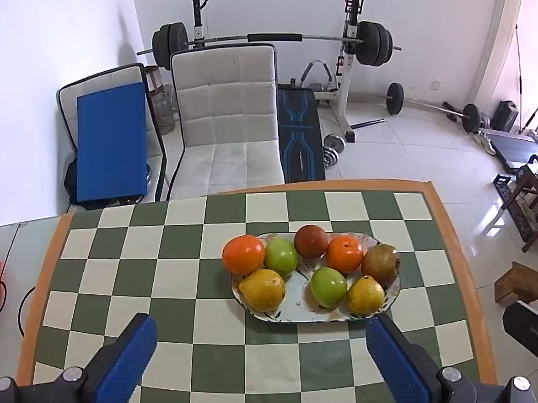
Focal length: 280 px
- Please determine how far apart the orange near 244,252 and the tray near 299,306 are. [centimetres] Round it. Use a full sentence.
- Going straight from the orange near 244,252 to the tray near 299,306 covers 12 centimetres.
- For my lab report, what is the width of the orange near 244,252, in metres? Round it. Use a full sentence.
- The orange near 244,252 is roughly 0.06 metres across.
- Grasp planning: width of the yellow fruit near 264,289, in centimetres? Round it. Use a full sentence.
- The physical width of the yellow fruit near 264,289 comes out to 6 centimetres.
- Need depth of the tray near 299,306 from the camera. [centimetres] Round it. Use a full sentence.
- The estimated depth of the tray near 299,306 from the camera is 43 centimetres.
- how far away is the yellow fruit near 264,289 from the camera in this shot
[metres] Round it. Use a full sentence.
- From where the picture was taken, the yellow fruit near 264,289 is about 0.38 metres away.
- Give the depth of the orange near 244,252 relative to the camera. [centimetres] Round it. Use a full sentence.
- The z-distance from the camera to the orange near 244,252 is 40 centimetres.
